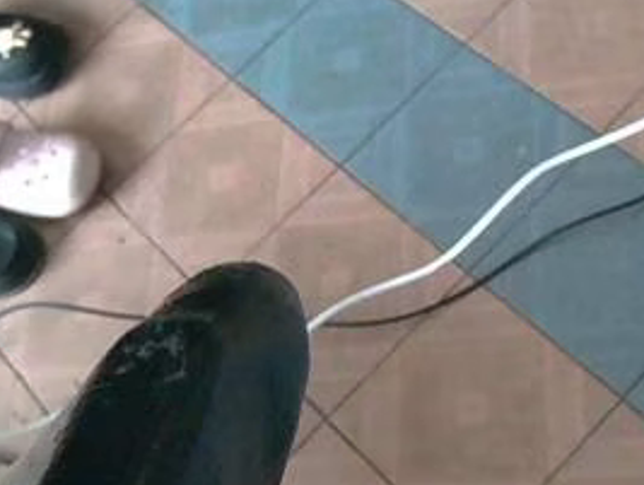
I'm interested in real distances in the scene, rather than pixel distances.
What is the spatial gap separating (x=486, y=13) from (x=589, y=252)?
286 millimetres

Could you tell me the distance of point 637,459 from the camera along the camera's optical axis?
0.76 meters

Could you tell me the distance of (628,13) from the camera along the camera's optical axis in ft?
3.04

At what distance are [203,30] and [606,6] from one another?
0.43 m

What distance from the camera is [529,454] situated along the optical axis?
0.79 metres

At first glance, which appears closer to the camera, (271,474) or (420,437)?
(271,474)

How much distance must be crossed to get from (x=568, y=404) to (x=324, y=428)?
0.706ft

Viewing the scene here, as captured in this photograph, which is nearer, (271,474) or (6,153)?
(271,474)

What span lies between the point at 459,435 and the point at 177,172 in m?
0.41

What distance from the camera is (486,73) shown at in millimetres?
953

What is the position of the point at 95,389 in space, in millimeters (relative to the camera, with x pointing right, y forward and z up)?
(-17, 74, -11)

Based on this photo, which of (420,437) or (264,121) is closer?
(420,437)

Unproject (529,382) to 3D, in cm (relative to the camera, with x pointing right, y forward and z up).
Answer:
(17.6, 81.6, -12.0)

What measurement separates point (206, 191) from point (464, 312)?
0.990ft

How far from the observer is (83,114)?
1.09 metres

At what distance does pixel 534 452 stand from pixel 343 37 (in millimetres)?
478

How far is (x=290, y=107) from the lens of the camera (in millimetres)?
1010

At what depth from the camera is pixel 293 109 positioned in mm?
1009

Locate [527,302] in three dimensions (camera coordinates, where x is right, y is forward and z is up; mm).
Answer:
(180, 846, -54)

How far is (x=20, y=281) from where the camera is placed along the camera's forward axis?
3.342ft

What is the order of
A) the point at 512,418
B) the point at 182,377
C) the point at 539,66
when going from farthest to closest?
the point at 539,66 → the point at 512,418 → the point at 182,377

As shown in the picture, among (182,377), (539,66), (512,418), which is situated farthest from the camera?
(539,66)

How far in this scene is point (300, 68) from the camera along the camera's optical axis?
3.365 feet
